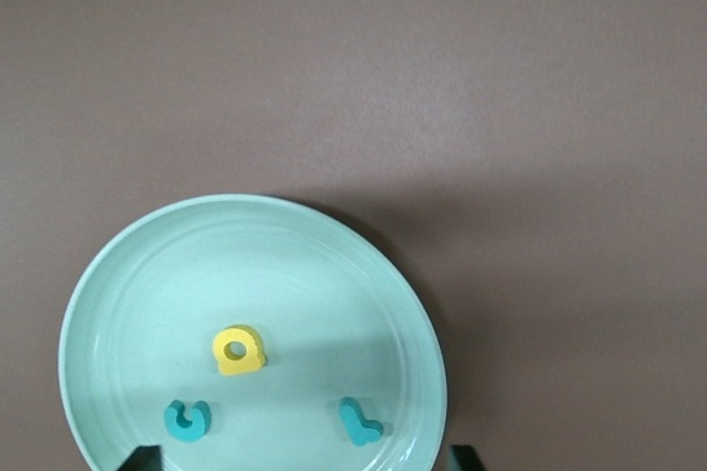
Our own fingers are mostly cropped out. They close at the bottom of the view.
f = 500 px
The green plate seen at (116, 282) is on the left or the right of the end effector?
left
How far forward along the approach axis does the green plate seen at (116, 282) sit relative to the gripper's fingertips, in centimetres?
9.6 cm
